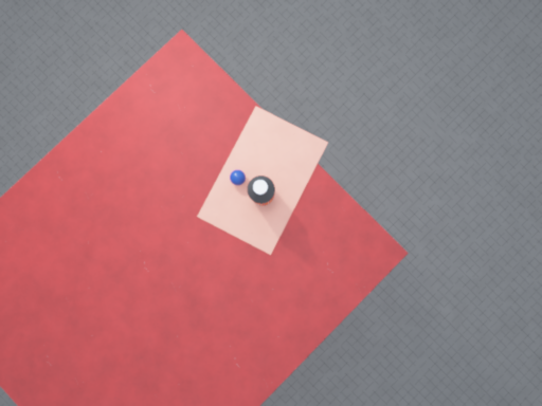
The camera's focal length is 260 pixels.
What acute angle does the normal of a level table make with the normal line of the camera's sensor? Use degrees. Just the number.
4
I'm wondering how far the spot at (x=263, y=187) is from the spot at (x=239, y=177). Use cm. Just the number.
14
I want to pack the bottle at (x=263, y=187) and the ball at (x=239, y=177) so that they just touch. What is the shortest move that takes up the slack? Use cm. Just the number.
2
